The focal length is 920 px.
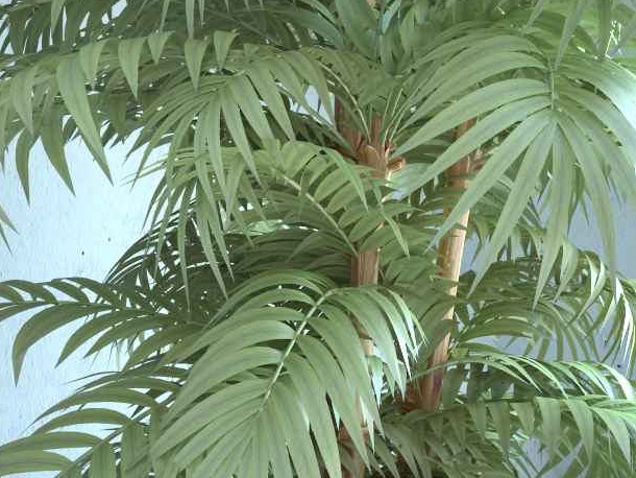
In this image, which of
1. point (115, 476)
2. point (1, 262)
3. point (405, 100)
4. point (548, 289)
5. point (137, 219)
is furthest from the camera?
point (137, 219)

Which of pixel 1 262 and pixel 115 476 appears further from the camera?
pixel 1 262

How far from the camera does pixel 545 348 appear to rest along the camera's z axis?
1.23m

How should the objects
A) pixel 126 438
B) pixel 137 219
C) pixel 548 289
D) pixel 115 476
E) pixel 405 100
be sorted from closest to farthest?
pixel 115 476 → pixel 126 438 → pixel 405 100 → pixel 548 289 → pixel 137 219

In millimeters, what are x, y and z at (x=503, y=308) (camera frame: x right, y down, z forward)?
(198, 74, 1001)

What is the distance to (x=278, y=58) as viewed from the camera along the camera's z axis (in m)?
0.64

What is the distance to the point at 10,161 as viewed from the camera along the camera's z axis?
1.74 m

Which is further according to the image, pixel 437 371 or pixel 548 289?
pixel 548 289

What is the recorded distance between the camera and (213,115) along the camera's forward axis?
602mm

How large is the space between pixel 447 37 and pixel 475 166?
254mm

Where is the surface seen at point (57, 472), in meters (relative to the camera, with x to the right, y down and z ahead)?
(-0.52, 0.47, 1.85)

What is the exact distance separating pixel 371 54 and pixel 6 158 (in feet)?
3.66

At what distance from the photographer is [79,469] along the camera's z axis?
621 mm

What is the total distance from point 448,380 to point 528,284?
20cm

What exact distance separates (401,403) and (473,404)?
143mm

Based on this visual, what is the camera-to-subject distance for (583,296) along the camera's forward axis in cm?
104

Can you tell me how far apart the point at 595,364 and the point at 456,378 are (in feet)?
4.78

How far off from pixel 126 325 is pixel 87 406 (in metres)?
1.20

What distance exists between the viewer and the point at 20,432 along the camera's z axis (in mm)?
1795

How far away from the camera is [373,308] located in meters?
0.71

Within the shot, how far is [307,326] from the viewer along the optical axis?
0.93 metres

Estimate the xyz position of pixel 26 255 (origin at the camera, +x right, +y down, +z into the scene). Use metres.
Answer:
(-0.57, 0.03, 1.77)

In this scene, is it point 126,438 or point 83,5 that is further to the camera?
point 83,5
